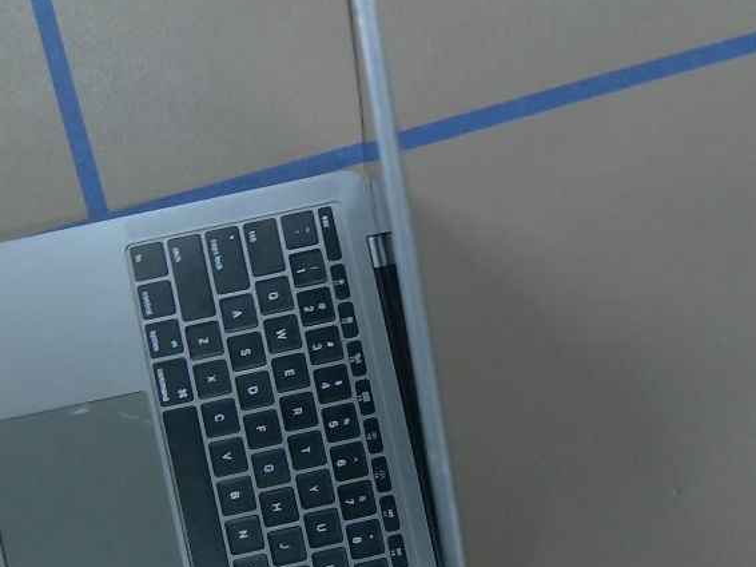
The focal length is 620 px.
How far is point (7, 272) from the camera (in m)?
0.295
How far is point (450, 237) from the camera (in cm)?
31.3
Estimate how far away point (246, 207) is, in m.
0.302
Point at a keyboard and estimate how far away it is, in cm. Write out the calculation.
Location: (250, 324)
Edges: (168, 450), (376, 407)
Apparent size = √((376 - 168)² + (450 - 407)²) = 212 px
Real size ≈ 10.0 cm
Depth = focal length · real size / apparent size = 620 · 10.0 / 212 = 29.2 cm
